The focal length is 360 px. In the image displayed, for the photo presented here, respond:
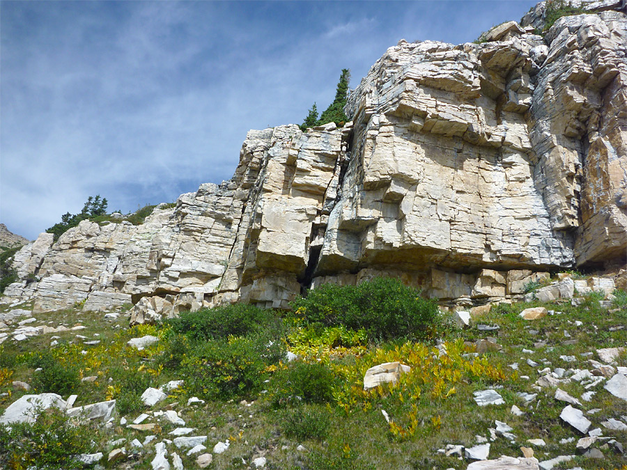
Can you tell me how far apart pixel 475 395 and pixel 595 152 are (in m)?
17.3

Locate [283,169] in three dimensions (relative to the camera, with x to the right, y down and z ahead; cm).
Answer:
(-203, -438, 2408)

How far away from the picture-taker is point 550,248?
61.9ft

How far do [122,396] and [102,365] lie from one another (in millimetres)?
4294

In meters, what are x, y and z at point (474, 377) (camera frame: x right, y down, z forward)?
(4.16, 3.67, 9.29)

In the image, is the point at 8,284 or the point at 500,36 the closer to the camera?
the point at 500,36

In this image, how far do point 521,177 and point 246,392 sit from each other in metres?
19.4

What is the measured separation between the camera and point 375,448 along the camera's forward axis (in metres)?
7.07

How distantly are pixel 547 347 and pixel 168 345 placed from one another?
13.7m

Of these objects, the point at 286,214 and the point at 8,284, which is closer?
the point at 286,214

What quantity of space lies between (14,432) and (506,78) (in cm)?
2768

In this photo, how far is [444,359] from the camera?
10344 mm

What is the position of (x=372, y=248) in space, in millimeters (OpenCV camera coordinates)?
(3167, 750, 19375)

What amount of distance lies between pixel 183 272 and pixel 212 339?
1427 cm

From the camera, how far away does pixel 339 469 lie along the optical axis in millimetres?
6457

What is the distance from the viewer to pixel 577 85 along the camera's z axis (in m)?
19.9

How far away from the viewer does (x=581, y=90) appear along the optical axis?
19750mm

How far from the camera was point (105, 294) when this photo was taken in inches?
1150

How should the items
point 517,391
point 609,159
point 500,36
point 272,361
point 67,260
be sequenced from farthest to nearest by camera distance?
1. point 67,260
2. point 500,36
3. point 609,159
4. point 272,361
5. point 517,391

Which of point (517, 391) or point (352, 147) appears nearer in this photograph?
point (517, 391)

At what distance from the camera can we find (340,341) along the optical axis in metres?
14.9

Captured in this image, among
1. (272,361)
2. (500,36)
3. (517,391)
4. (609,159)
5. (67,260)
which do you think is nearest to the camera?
(517,391)

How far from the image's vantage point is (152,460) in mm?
7031
